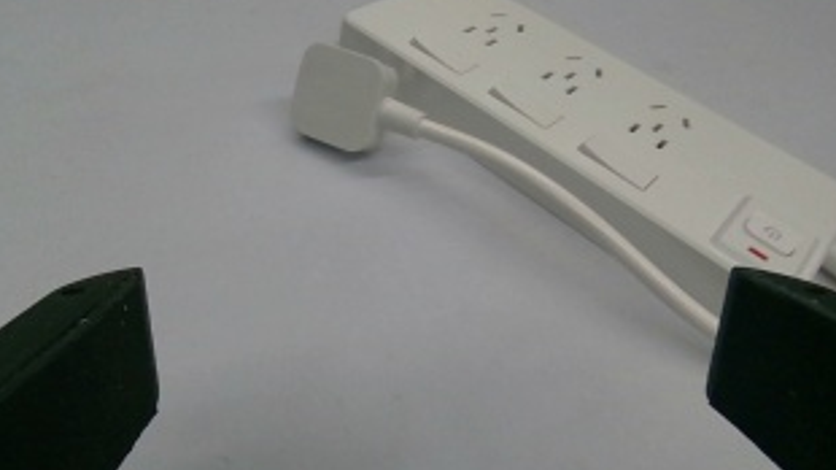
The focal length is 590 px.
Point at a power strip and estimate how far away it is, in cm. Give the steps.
Location: (715, 203)
Opposite edges: (355, 12), (814, 268)
Size in the image = sqrt((814 - 355)^2 + (268 - 12)^2) = 526 px
Real size: about 21.2 cm
Distance from the camera = focal length * real size / size in the image = 590 * 21.2 / 526 = 23.8 cm
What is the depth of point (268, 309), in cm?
19.1
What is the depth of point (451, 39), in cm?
26.2
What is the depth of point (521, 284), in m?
0.212
